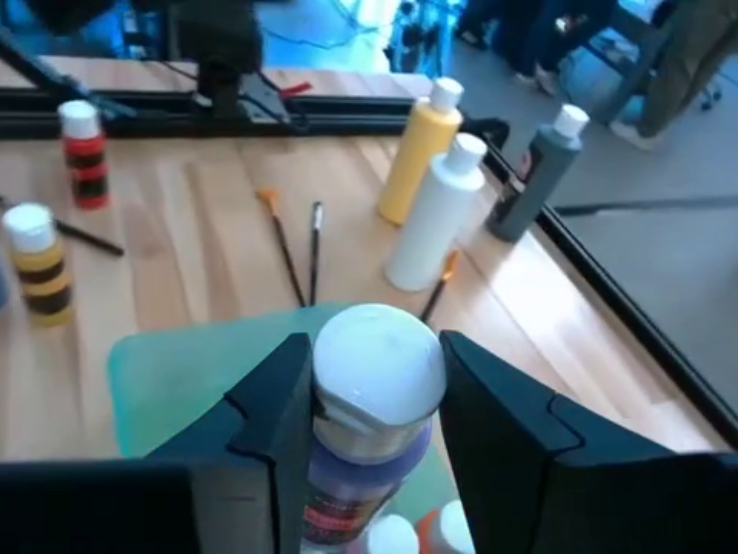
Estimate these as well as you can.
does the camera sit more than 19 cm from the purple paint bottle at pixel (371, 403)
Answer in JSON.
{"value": false}
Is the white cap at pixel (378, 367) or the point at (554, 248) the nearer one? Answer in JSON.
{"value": "white cap at pixel (378, 367)"}
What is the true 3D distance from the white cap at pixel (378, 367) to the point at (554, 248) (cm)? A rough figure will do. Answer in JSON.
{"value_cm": 59}
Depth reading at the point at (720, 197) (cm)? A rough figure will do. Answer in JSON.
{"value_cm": 294}
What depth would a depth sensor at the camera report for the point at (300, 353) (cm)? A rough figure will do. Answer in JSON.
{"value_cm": 9}
